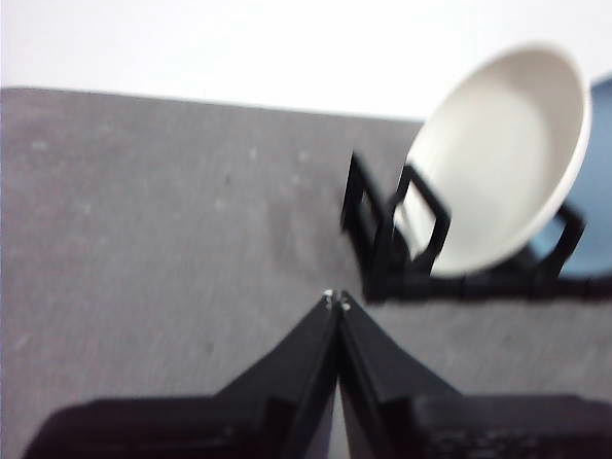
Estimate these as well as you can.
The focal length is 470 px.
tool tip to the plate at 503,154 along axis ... 28 centimetres.
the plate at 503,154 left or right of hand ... Right.
